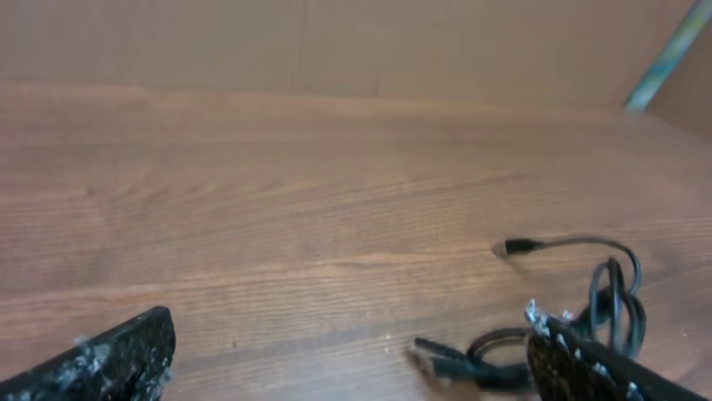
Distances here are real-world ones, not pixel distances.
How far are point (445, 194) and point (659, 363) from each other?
25.2 centimetres

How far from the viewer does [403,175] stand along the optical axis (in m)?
0.463

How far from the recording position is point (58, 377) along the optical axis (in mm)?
60

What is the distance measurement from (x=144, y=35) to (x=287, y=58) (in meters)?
0.201

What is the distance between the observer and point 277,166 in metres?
0.429

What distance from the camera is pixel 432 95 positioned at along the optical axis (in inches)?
27.58

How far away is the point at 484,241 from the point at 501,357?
13.7 cm

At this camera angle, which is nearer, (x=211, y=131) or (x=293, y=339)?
(x=293, y=339)

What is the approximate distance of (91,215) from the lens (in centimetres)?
31.8

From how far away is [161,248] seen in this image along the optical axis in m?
0.303

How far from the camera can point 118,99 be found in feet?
1.600

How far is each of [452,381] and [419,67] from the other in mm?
548

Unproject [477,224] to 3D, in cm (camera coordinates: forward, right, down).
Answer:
(41.1, 13.7, 2.6)

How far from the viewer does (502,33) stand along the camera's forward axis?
66.7 centimetres

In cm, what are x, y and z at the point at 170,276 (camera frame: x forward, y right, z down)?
(28.4, -14.7, 6.0)

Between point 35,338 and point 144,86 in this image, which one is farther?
point 144,86

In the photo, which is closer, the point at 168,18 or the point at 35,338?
the point at 35,338
